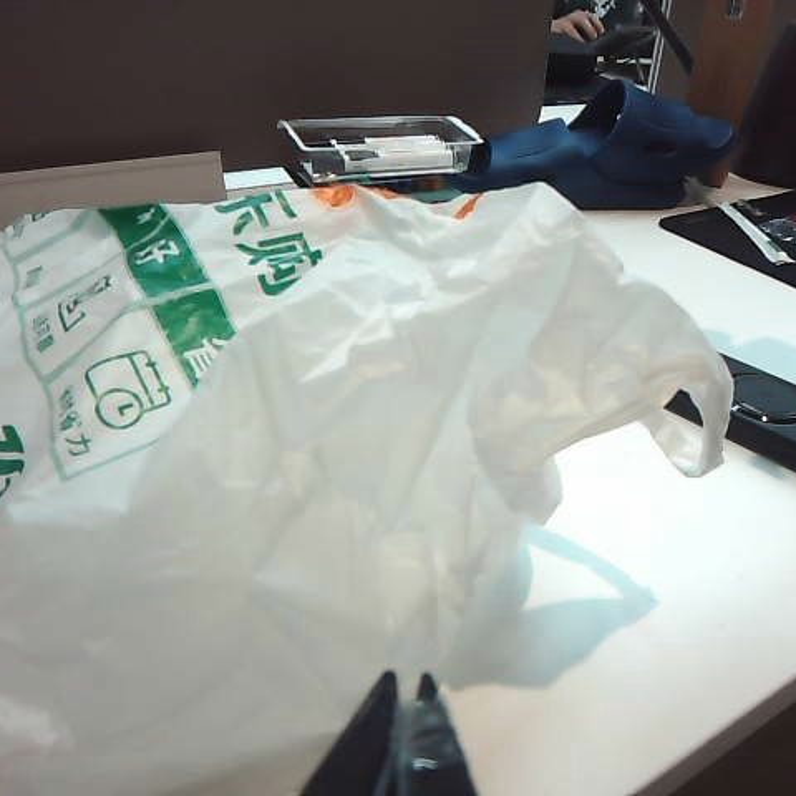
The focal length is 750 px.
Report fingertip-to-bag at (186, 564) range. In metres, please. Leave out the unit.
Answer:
0.129
